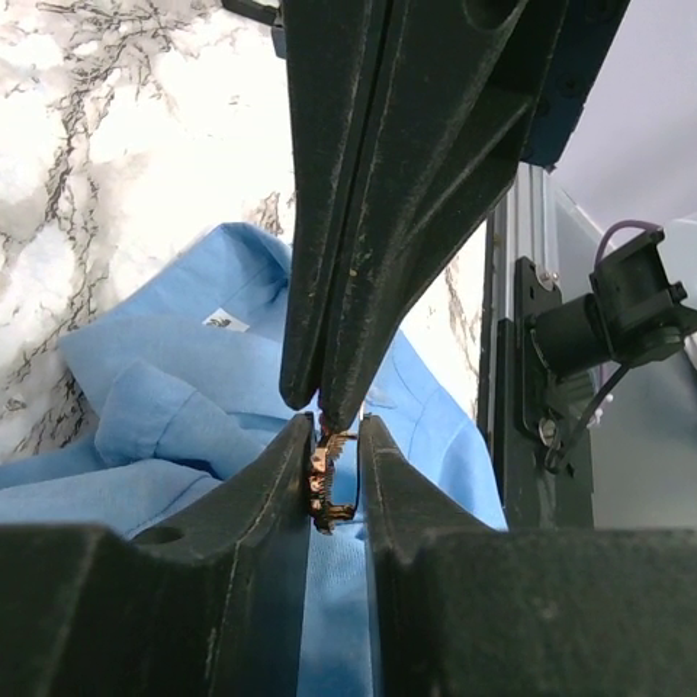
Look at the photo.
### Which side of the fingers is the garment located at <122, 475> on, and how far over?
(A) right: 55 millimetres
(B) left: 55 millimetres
(B)

